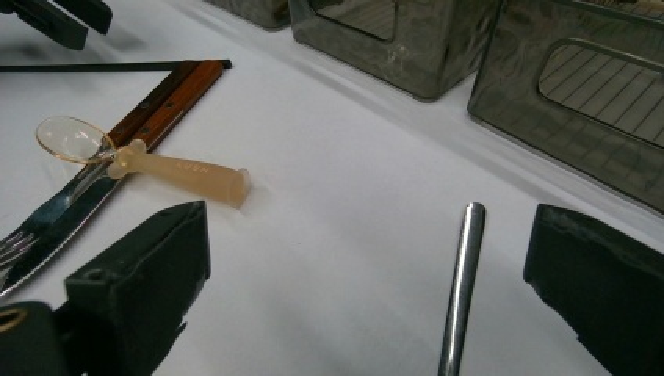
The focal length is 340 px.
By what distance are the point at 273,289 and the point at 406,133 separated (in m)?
0.121

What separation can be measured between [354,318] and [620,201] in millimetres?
143

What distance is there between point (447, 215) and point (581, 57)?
7.50 inches

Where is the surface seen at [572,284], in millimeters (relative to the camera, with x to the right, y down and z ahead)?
(53, 21, 75)

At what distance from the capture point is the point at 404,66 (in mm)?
222

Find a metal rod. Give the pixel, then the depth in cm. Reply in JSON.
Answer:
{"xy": [461, 282], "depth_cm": 14.4}

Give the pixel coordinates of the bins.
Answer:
[564, 94]

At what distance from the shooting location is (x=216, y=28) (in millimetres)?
328

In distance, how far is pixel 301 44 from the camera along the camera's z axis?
0.960 ft

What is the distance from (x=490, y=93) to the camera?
0.192 metres

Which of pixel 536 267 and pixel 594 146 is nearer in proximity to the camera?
pixel 536 267

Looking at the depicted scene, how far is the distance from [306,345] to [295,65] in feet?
0.697

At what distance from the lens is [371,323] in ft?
0.442

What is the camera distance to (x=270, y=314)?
14.0 cm

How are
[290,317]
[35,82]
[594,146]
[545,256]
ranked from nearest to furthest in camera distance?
[545,256], [290,317], [594,146], [35,82]

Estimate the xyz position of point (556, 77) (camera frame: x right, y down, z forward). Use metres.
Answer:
(0.157, -0.077, 0.236)

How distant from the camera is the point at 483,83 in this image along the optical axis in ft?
0.634

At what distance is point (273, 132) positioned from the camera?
0.217 meters

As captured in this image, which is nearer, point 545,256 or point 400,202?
point 545,256
